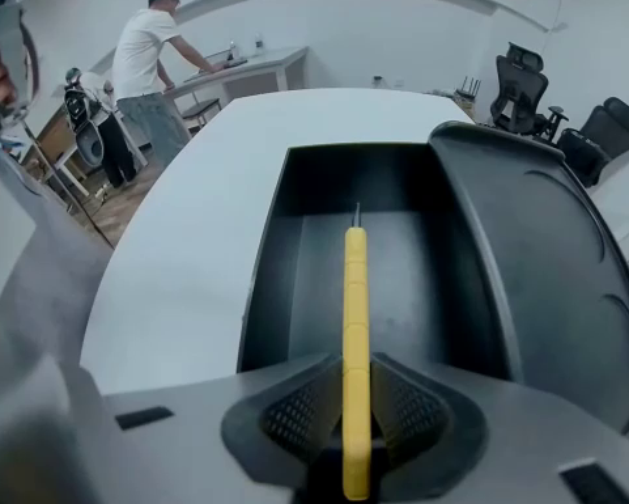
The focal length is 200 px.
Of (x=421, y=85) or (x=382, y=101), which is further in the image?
(x=421, y=85)

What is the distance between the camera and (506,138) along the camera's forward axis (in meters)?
0.086

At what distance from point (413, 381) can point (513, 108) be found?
7.079 ft

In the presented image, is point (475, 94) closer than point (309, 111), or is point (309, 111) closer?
point (309, 111)

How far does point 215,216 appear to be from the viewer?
0.210 meters

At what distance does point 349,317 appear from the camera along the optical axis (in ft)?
0.336

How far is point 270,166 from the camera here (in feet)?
0.797

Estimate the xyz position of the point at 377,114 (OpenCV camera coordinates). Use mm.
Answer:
(104, -249, 300)

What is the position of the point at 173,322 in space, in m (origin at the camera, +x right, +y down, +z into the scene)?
(-0.124, 0.060, 0.153)

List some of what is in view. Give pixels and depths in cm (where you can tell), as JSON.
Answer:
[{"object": "knife", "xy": [356, 304], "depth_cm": 10.4}, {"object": "box", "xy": [264, 278]}]

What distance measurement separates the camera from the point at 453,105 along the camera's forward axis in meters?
0.328

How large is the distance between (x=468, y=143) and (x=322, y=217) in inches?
5.03

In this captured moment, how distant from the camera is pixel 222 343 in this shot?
13.9cm

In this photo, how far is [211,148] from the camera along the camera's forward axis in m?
0.302

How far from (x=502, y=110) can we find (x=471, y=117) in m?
0.452

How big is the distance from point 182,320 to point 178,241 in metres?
0.089

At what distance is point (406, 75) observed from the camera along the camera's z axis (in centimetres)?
142.2

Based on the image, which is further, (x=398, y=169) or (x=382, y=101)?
(x=382, y=101)
